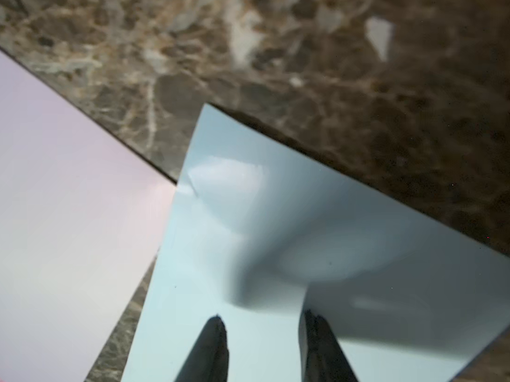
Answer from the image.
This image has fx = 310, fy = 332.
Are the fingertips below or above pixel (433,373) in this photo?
above
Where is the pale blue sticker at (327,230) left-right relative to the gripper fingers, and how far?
1.7 cm to the right
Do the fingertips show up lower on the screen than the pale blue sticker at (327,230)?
yes
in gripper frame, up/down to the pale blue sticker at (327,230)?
3.1 cm up
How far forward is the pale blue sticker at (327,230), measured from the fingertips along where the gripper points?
0.5 cm
